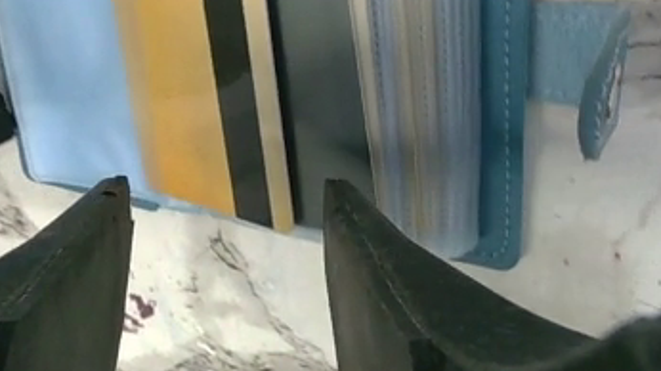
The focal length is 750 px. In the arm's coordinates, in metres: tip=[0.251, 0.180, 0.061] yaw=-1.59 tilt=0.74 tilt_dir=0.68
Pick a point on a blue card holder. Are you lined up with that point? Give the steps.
Blue card holder: at (547, 50)
Where the gripper would land if lowered vertically: (285, 154)
Offset right in the picture ≈ 0.050 m
Offset up in the picture ≈ 0.025 m
Picture right, in the arm's axes = (cos(yaw), sin(yaw)) = (cos(-1.59), sin(-1.59)) = (-0.019, -1.000)
Picture up, in the arm's axes = (-sin(yaw), cos(yaw)) = (1.000, -0.019)
Move = offset right × picture right + offset up × picture up = 0.050 × (-0.019, -1.000) + 0.025 × (1.000, -0.019) = (0.024, -0.050) m
Goal = tip + move = (0.251, 0.180) + (0.024, -0.050) = (0.275, 0.130) m
Length of the move = √(0.024² + (-0.050)²) = 0.055 m
Lined up (within 0.02 m)? 0.055 ≥ 0.02, so no
